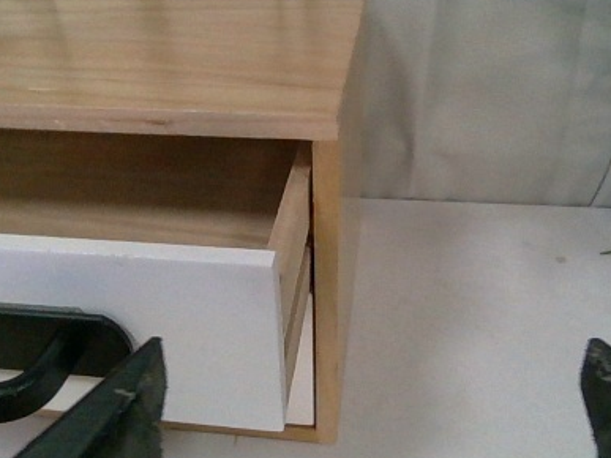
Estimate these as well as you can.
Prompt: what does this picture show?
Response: A small wooden cabinet with a white-fronted drawer pulled open, sitting on a white surface with dark gripper fingers at the edges.

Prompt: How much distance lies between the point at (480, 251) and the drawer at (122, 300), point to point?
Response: roughly 40.3 cm

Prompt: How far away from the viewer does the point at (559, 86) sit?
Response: roughly 54.2 cm

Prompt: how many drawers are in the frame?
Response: There is one drawer.

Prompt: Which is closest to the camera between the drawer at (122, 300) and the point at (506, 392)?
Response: the drawer at (122, 300)

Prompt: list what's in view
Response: wooden cabinet, white-front drawer, black handle, dark gripper fingers, pale curtain or sheet

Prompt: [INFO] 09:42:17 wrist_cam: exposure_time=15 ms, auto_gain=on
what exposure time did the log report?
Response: 15 ms

